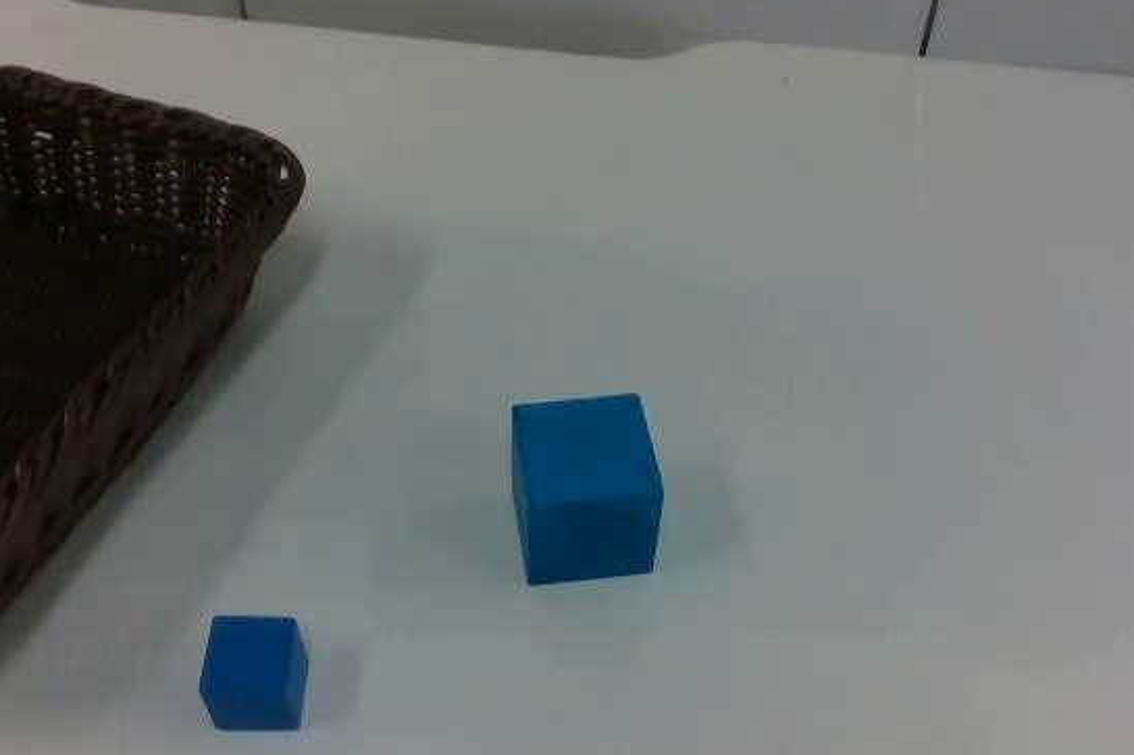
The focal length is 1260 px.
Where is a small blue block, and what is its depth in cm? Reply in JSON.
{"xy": [254, 670], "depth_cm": 42.5}
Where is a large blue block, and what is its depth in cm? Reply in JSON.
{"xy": [585, 487], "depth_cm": 44.9}
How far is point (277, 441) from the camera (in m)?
0.54
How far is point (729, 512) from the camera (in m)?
0.51
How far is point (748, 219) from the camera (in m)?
0.63
